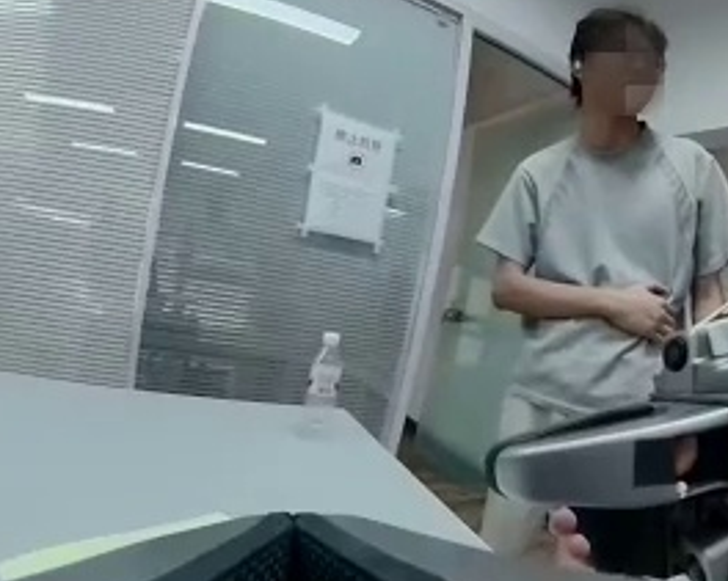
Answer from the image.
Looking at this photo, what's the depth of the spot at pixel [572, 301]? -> The z-distance from the camera to the spot at pixel [572, 301] is 89.7 cm.
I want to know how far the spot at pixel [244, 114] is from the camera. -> Judging by eye, the spot at pixel [244, 114] is 138.3 cm from the camera.
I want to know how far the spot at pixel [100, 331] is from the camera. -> The scene depth at the spot at pixel [100, 331] is 122.3 cm.
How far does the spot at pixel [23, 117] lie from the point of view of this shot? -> The camera is separated from the spot at pixel [23, 117] by 106.5 cm.
